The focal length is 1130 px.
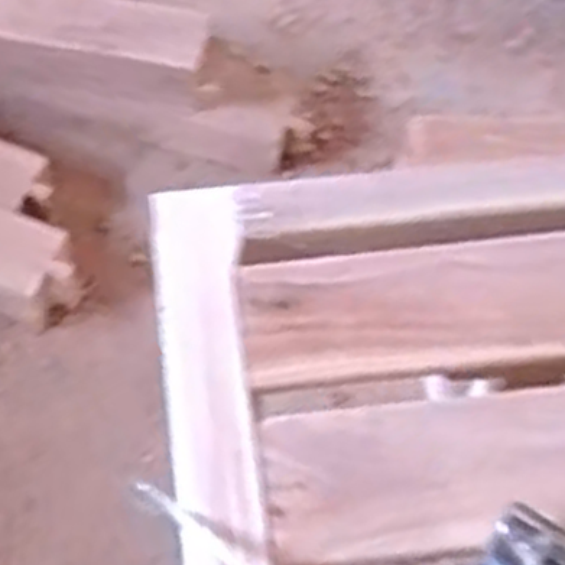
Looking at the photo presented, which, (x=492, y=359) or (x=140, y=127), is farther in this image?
(x=140, y=127)

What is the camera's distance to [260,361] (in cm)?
85.7

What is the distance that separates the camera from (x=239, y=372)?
2.802ft

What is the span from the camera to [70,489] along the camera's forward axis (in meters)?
1.410

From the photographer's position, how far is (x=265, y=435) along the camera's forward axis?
0.827 m

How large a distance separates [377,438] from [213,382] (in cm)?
12.6

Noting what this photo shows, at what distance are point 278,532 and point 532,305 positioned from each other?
0.868ft

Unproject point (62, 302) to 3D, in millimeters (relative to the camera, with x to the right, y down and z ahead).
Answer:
(-297, 28, 1522)

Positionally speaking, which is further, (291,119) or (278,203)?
(291,119)

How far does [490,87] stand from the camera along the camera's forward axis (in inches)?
67.42

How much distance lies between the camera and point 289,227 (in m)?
0.913

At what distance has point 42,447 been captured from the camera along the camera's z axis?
4.687 feet

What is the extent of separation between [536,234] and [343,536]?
291 millimetres

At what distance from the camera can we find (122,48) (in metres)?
1.536

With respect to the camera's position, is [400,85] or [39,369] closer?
[39,369]

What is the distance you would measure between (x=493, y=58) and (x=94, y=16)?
24.17 inches

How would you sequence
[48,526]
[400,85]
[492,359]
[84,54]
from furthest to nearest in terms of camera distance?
[400,85], [84,54], [48,526], [492,359]

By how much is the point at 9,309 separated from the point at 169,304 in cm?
62.0

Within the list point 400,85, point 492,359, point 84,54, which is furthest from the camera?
point 400,85

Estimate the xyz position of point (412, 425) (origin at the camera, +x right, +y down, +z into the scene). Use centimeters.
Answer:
(9.4, 10.3, 84.4)

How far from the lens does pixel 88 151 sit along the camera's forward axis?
1.580 meters

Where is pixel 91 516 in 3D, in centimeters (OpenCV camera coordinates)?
(-23.4, 28.6, 140.0)

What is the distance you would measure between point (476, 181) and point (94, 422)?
0.692 metres
